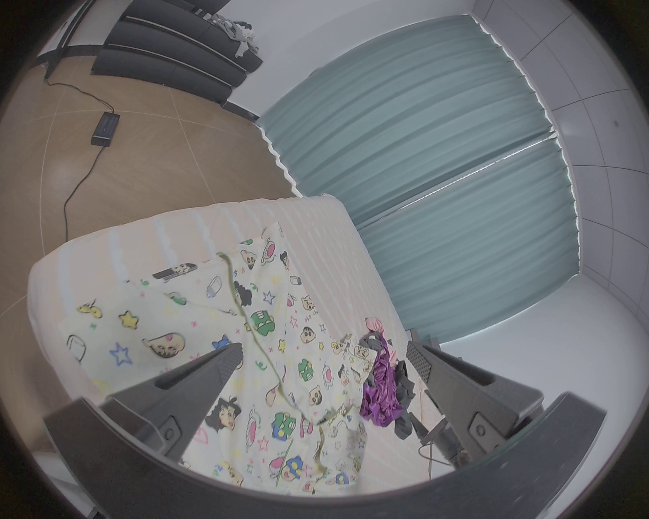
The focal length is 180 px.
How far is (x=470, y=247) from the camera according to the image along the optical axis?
1.358 meters

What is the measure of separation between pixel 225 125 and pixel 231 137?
0.159 metres

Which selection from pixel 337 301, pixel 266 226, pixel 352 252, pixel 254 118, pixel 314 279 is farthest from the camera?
pixel 254 118

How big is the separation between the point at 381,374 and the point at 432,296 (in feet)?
4.791

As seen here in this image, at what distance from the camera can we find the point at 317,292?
0.505m

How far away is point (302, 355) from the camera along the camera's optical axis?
1.140 ft

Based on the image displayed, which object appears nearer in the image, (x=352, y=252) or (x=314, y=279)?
(x=314, y=279)

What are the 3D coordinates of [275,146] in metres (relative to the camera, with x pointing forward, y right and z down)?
(1.641, -0.522, -1.207)

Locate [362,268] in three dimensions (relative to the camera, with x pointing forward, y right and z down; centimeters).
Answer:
(103.2, 23.0, 5.6)

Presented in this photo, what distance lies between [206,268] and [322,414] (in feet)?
1.239

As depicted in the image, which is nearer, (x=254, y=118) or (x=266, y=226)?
(x=266, y=226)

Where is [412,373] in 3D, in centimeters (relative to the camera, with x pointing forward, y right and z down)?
(108.4, 66.8, 85.9)

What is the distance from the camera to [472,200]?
4.017 feet

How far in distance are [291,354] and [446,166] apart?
1.750m

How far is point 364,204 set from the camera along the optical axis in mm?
1576

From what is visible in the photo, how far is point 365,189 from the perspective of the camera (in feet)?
5.013

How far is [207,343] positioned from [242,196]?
1.039m

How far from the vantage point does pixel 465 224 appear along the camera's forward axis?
131.1 cm

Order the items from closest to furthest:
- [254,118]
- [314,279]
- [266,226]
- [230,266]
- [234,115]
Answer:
[230,266]
[266,226]
[314,279]
[234,115]
[254,118]

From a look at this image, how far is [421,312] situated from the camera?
174.0 centimetres

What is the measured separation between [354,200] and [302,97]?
120.0cm

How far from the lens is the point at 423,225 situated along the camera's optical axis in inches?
57.07
